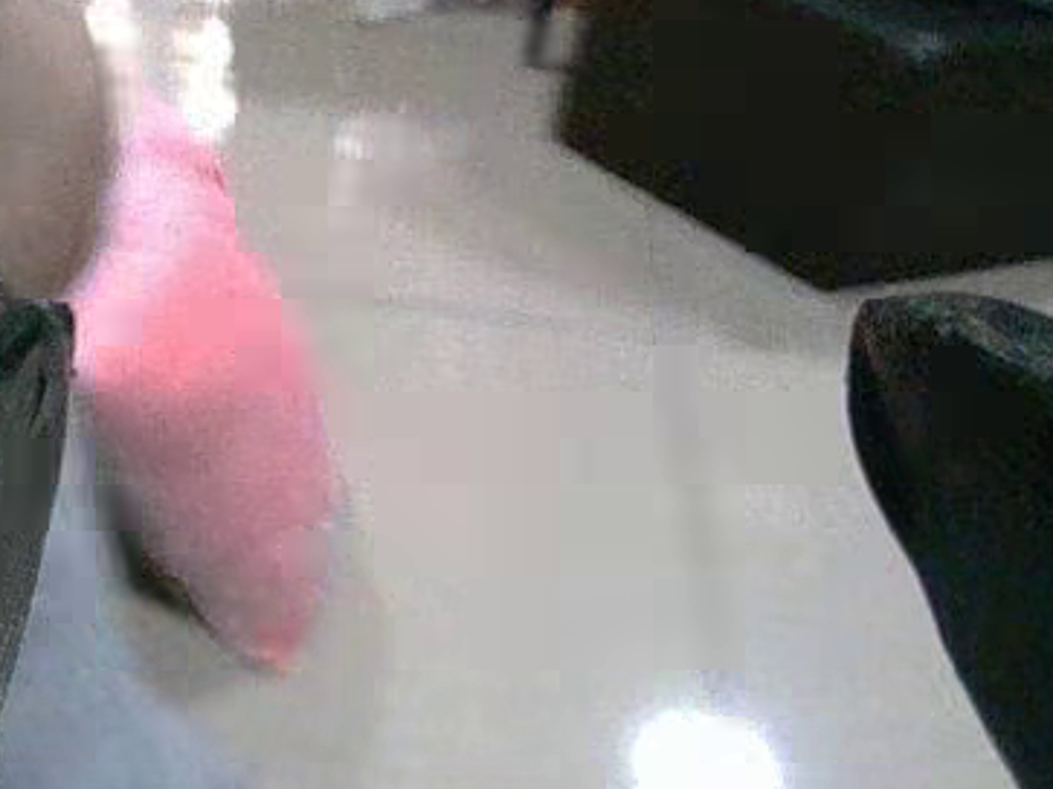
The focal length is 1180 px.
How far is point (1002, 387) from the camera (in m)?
0.080
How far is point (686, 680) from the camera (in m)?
0.889
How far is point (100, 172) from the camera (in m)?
0.782
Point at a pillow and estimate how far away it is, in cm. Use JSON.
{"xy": [195, 375], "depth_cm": 70.7}
